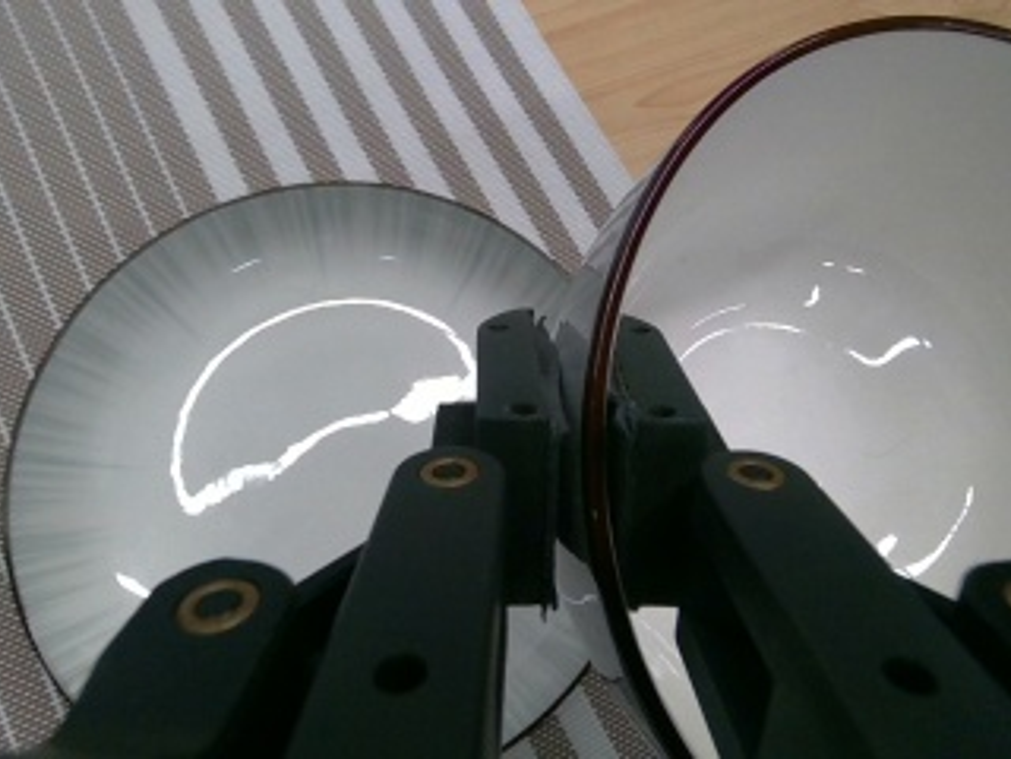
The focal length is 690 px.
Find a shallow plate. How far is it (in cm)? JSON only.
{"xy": [257, 428], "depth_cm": 21.8}
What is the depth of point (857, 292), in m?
0.123
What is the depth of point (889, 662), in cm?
4.6
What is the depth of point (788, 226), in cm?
11.6
